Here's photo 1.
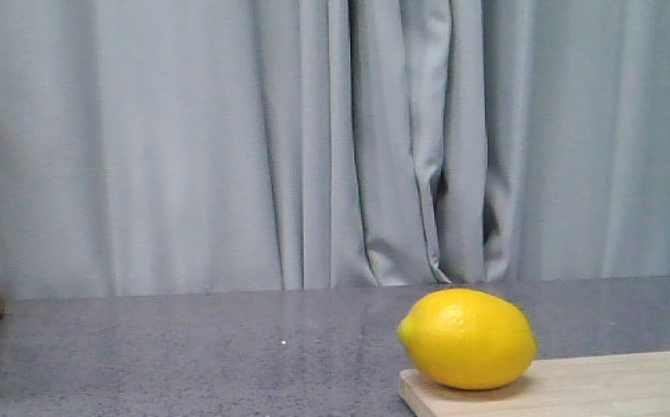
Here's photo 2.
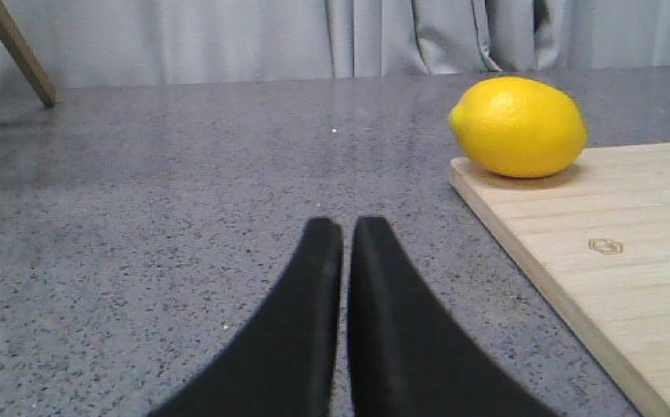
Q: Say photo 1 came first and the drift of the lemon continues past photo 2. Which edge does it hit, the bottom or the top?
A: The top
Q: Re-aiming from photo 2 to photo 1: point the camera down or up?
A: Up
